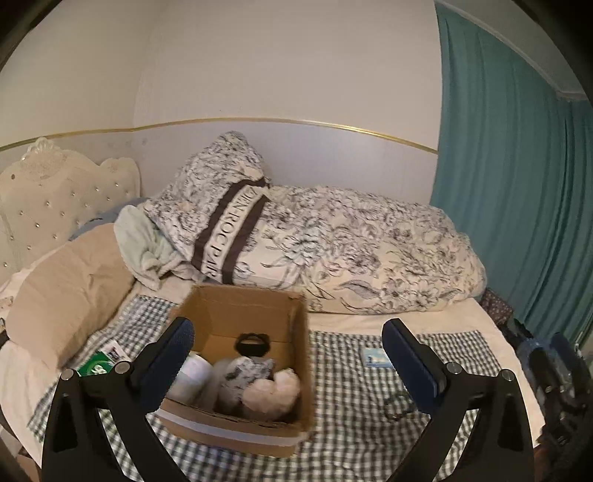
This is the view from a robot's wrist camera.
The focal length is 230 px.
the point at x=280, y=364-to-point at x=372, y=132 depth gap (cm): 62
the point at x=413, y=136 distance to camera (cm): 103
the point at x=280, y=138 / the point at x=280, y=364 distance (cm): 113
